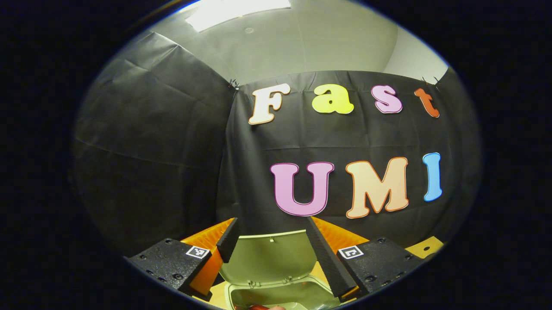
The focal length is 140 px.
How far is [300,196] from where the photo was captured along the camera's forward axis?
0.638 m

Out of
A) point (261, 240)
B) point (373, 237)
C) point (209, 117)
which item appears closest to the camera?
point (261, 240)

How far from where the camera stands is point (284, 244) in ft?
0.562

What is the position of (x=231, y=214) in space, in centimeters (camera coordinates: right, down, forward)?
(-28.5, 42.8, 77.1)

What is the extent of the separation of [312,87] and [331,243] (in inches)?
37.25

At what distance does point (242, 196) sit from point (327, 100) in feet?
2.721

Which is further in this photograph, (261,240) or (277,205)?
(277,205)

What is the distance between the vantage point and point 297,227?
608 millimetres

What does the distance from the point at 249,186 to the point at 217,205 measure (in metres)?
0.305

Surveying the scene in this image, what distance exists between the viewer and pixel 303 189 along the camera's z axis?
25.27 inches

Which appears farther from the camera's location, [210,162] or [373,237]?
[210,162]

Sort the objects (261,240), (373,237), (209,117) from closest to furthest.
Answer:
(261,240) < (373,237) < (209,117)

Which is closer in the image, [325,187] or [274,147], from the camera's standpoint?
[325,187]

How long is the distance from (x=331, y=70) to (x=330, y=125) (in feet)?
1.837

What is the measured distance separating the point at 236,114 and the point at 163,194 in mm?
780

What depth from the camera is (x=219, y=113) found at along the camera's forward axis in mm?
846

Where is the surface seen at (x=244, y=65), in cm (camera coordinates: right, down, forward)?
(-37.3, -123.8, 127.2)

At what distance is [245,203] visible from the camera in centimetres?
74.7

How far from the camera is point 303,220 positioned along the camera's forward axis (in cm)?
60.6

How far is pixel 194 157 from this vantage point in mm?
647

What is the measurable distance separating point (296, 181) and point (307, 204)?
14.2cm

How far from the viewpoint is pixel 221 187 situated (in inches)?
32.33

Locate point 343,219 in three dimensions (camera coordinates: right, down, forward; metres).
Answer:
(0.324, 0.346, 0.528)
